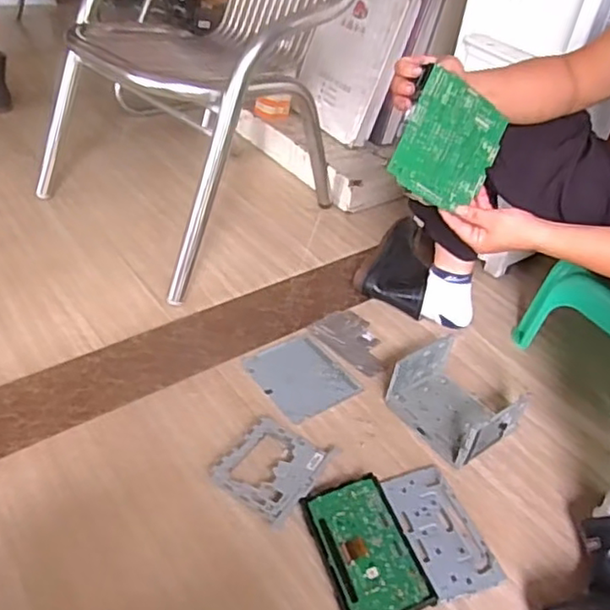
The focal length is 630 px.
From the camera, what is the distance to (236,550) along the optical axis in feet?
2.84

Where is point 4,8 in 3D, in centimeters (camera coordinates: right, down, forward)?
(-115.3, -113.7, 242.1)

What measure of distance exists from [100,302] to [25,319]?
138 millimetres

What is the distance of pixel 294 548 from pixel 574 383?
2.131 feet

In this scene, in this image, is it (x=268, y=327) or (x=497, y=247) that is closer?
(x=497, y=247)

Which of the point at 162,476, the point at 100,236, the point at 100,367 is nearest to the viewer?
the point at 162,476

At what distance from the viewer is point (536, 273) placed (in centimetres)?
135.5

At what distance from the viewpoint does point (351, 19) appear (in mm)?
1604

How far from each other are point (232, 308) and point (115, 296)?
23.3 cm

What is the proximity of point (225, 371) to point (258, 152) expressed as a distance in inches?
33.39

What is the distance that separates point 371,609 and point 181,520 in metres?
0.29

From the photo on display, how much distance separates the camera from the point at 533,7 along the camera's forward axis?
1145 millimetres

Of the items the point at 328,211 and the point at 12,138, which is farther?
the point at 12,138

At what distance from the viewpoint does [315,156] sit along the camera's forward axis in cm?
142.2

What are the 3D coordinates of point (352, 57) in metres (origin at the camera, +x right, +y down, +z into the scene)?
(0.122, -0.631, 1.610)

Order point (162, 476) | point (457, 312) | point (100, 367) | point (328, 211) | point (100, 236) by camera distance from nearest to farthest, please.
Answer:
point (162, 476)
point (100, 367)
point (457, 312)
point (100, 236)
point (328, 211)

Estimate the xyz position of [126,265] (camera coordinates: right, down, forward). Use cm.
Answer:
(-37.9, -8.3, 133.7)

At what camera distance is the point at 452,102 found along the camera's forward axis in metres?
0.84

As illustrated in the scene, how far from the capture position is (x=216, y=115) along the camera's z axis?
3.688 feet

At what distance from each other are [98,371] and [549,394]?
0.81m

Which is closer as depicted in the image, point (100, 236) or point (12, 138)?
point (100, 236)

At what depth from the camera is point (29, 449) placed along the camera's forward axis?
96.2 centimetres

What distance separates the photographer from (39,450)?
96.1 centimetres
